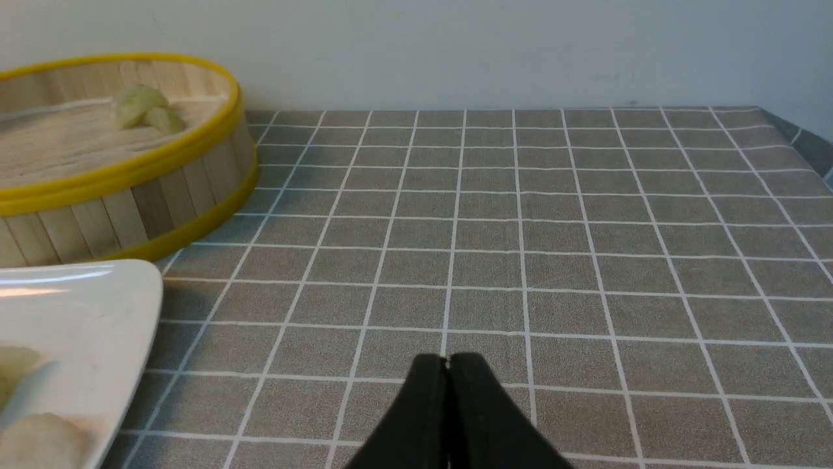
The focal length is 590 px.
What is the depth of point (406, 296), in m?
0.380
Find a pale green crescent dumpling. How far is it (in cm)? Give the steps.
Position in the image: (137, 98)
Edges: (115, 115), (157, 90)
Span in the image = √((157 - 115)² + (115 - 90)²) = 49 px
Physical span ≈ 4.5 cm
Distance from the camera = focal length × physical span / span in the image = 590 × 4.5 / 49 = 54.2 cm
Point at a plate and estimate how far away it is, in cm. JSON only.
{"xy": [79, 310], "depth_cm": 36.9}
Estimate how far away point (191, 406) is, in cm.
31.5
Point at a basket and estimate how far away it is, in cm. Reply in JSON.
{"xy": [114, 194], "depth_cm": 38.1}
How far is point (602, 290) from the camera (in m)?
0.379
